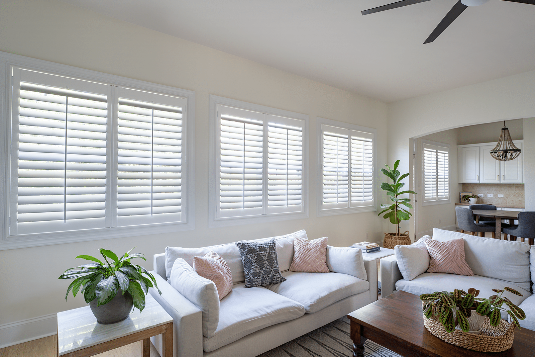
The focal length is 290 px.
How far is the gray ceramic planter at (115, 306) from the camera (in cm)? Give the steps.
Opposite edges: (93, 314), (132, 297)
True size ≈ 24.1 cm
Size in the image = sqrt((132 - 93)^2 + (314 - 297)^2) = 43 px
Distance from the camera = focal length * true size / size in the image = 290 * 24.1 / 43 = 162.5 cm
